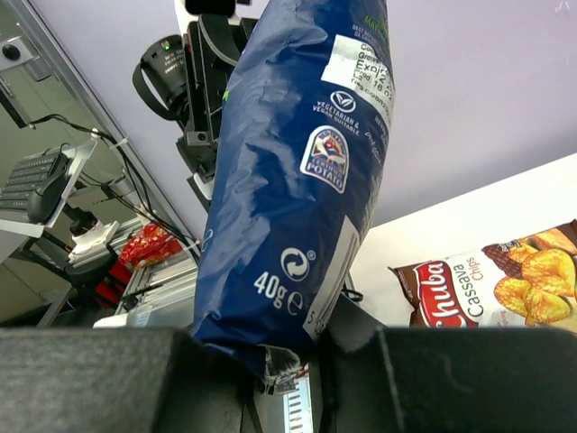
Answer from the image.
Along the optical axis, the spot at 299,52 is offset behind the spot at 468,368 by 0.073m.
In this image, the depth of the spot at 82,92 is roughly 0.619m.
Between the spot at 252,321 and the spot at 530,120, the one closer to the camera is the spot at 252,321.
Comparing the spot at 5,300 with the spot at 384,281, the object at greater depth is the spot at 5,300.
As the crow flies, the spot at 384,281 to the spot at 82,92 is 0.637m.
